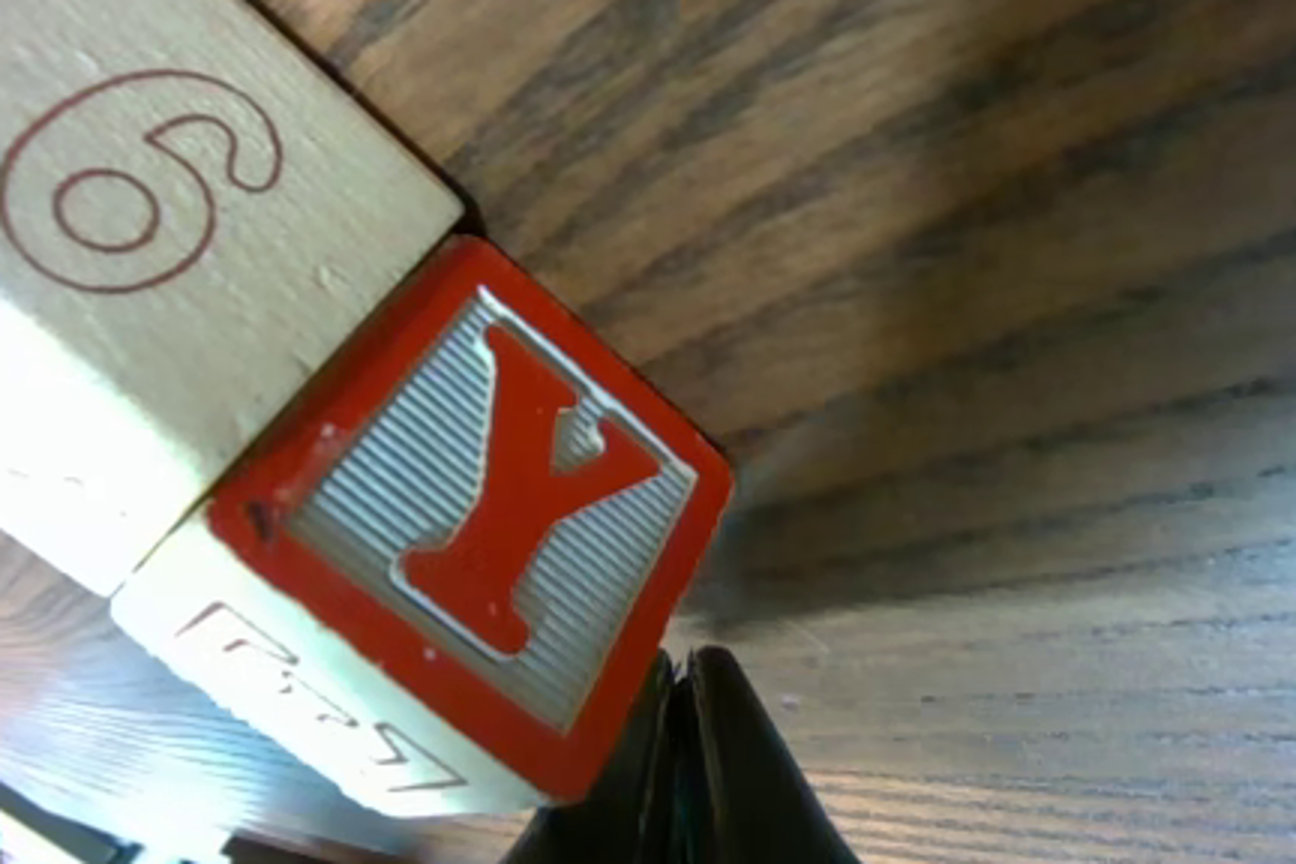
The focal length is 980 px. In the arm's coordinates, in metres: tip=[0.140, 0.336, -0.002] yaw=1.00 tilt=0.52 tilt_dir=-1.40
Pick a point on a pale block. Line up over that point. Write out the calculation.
Pale block: at (76, 214)
Where the gripper would land: (703, 624)
Error right in the image ≈ -0.031 m
Error up in the image ≈ 0.058 m
Image right, in the arm's axes = (cos(yaw), sin(yaw)) = (cos(1.00), sin(1.00)) = (0.540, 0.841)
Image up, in the arm's axes = (-sin(yaw), cos(yaw)) = (-0.841, 0.540)
Move = error right · image right + error up · image up = -0.031 · (0.540, 0.841) + 0.058 · (-0.841, 0.540) = (-0.066, 0.005) m
New position = tip + move = (0.140, 0.336) + (-0.066, 0.005) = (0.074, 0.341) m
Length of the move = √((-0.066)² + 0.005²) = 0.066 m
Lined up before moving (within 0.02 m)? 0.066 ≥ 0.02, so no
